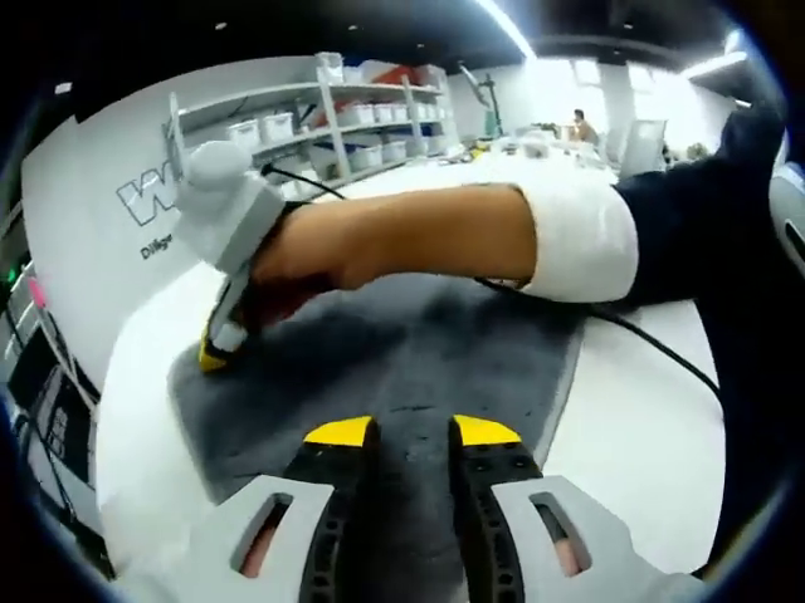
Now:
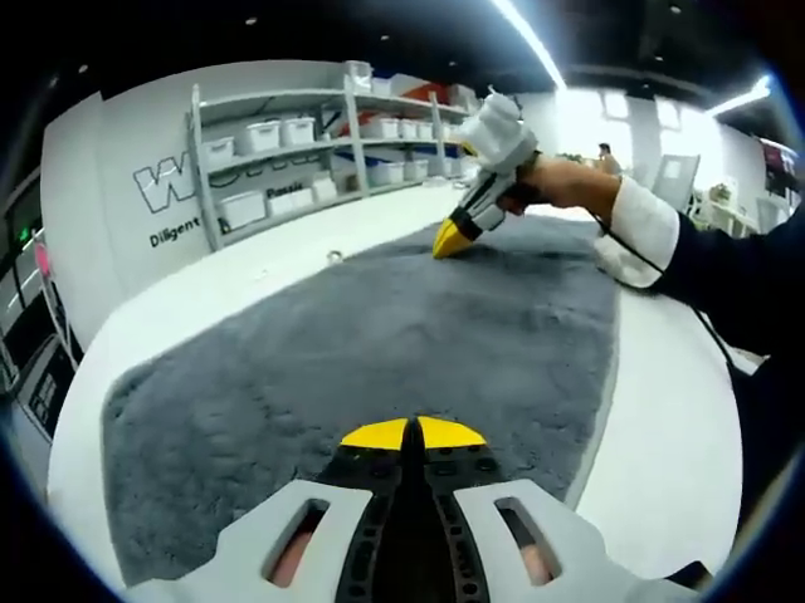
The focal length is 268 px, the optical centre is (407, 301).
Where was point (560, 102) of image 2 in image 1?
[531, 72]
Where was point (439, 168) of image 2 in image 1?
[417, 148]
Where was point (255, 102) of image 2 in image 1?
[232, 104]
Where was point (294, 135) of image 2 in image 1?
[274, 131]
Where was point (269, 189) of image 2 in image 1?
hidden
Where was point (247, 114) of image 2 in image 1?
[224, 117]
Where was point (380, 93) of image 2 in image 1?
[353, 81]
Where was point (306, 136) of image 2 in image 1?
[285, 131]
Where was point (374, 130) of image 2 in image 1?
[349, 117]
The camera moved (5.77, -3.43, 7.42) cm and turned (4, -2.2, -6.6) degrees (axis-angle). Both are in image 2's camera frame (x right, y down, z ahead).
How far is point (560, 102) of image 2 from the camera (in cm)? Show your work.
Same point in image 1: (531, 72)
Lens distortion: too large to triangulate
Depth ≈ 364.2 cm
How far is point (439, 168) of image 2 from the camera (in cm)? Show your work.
Same point in image 1: (417, 148)
Lens distortion: too large to triangulate
Depth ≈ 341.7 cm
